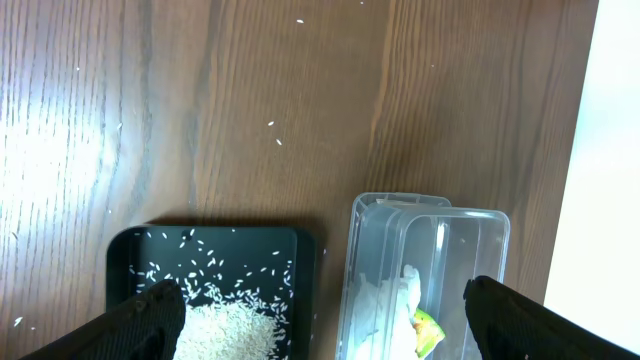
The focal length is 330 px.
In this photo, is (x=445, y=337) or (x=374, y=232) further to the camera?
(x=445, y=337)

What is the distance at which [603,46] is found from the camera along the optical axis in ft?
1.607

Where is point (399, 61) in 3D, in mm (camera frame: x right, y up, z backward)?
(93, 145, -393)

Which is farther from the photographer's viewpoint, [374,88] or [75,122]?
[374,88]

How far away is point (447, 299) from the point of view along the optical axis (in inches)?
16.13

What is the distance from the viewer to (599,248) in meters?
0.457

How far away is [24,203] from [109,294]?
10.9 centimetres

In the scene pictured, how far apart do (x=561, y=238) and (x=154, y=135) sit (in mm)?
589

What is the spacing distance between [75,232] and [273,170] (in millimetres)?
194

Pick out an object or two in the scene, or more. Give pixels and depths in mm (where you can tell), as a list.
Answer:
- clear tub (470, 230)
- black tray (131, 249): 313 mm

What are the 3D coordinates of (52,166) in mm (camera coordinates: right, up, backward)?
(-242, 13, -288)

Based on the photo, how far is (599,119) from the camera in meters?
0.480

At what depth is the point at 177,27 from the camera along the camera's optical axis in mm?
310

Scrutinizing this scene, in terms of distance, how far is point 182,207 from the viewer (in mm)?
328

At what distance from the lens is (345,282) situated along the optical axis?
396 millimetres

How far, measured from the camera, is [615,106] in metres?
0.463

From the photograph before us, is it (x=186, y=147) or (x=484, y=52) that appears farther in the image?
(x=484, y=52)

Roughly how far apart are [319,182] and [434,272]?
19.9 centimetres
